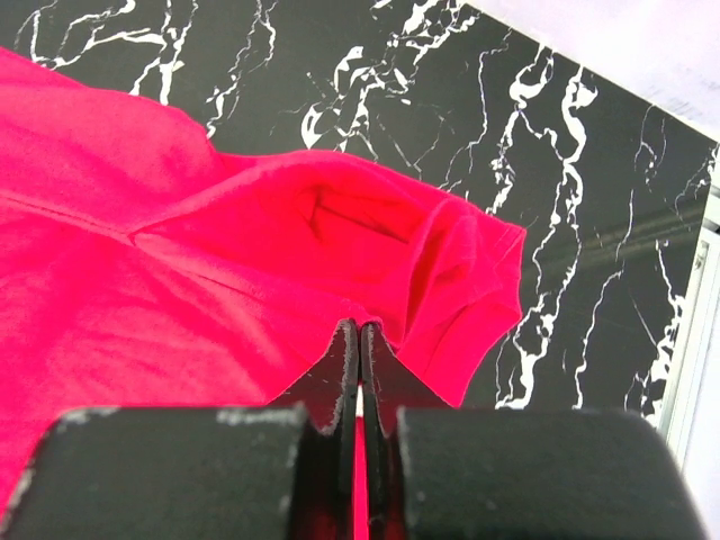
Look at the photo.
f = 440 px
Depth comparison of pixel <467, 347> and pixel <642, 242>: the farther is pixel <642, 242>.
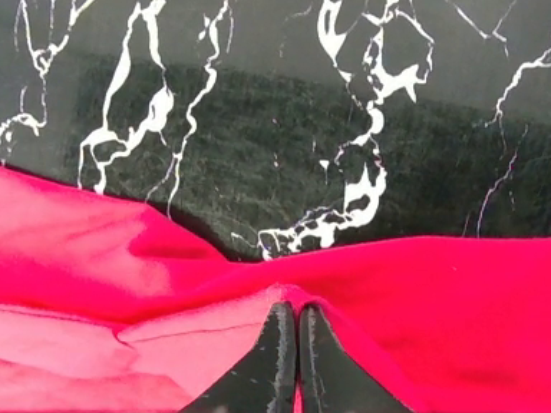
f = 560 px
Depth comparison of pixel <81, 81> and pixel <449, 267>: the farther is pixel <81, 81>.
